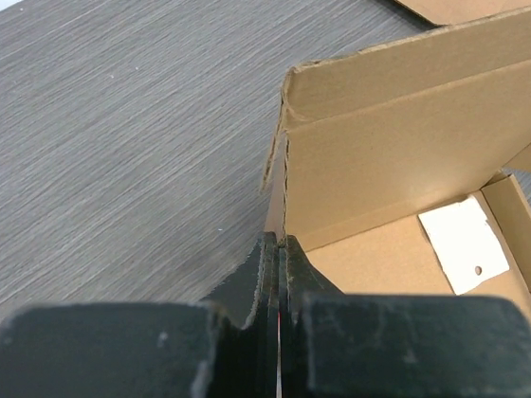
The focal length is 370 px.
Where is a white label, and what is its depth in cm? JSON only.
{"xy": [466, 243], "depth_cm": 28.4}
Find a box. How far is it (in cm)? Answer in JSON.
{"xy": [395, 129], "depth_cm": 14.8}
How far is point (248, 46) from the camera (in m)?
0.33
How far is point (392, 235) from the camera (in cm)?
28.1
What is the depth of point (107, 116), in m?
0.29
